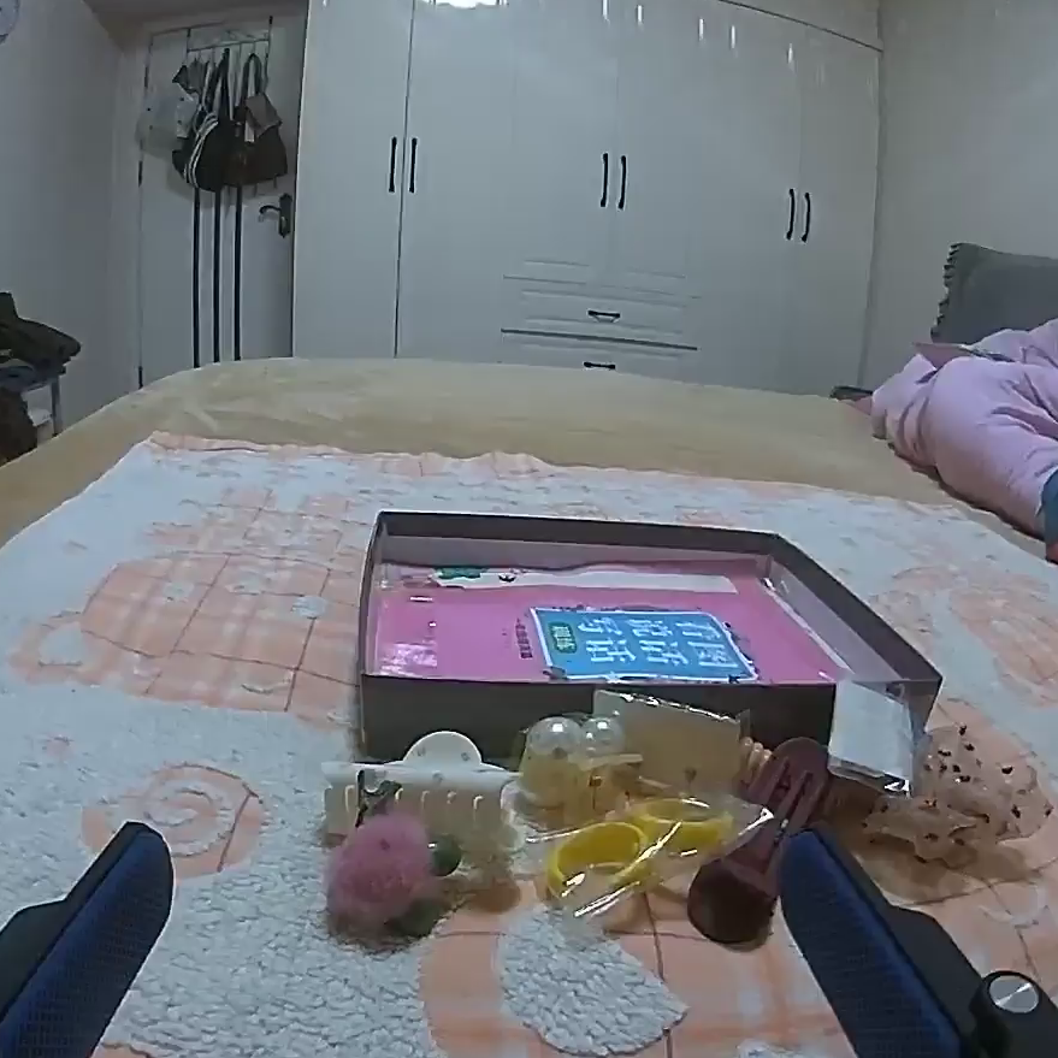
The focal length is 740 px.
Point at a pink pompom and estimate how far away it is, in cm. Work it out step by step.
Position in the image: (380, 867)
Opposite edges: (345, 840), (411, 907)
Apparent size = √((411 − 345)² + (907 − 840)²) = 94 px
Real size ≈ 3.0 cm
Distance = focal length × real size / apparent size = 740 × 3.0 / 94 = 23.6 cm
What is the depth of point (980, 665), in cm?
43.1
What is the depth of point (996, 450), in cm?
85.2
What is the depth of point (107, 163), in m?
2.60
